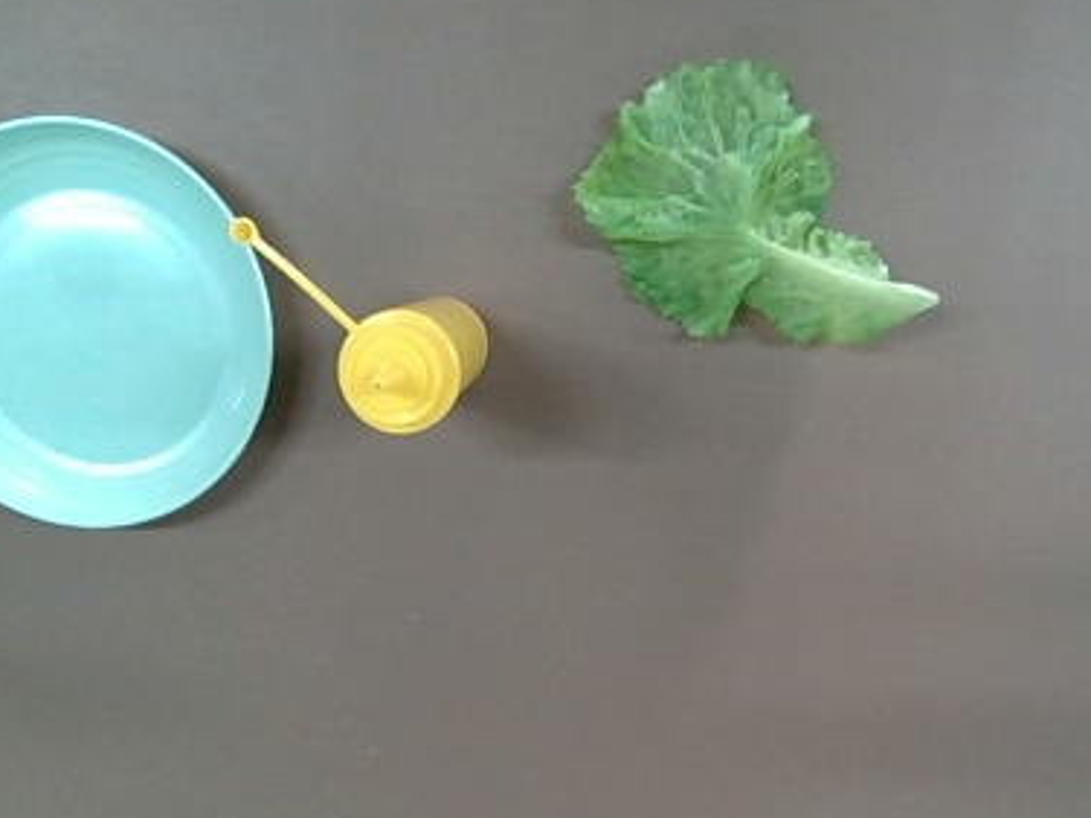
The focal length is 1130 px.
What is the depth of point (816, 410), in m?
0.569
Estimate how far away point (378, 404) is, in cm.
42.5
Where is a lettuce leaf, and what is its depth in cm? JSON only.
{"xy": [706, 189], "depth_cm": 52.7}
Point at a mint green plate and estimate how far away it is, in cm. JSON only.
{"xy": [73, 314], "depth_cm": 56.7}
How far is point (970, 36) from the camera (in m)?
0.522
